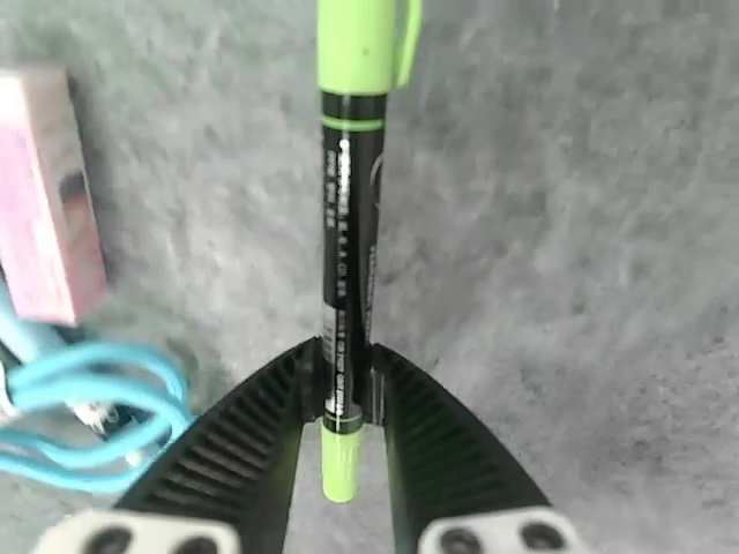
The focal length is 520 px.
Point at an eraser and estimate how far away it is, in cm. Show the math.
Pixel: (46, 196)
Edges: (18, 70), (63, 324)
Apparent size = √((63 − 18)² + (324 − 70)²) = 258 px
Real size ≈ 6.0 cm
Distance from the camera = focal length × real size ÷ apparent size = 520 × 6.0 ÷ 258 = 12.1 cm
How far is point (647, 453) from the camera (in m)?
0.163
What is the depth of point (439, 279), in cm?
13.8
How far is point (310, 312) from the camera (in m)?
0.145
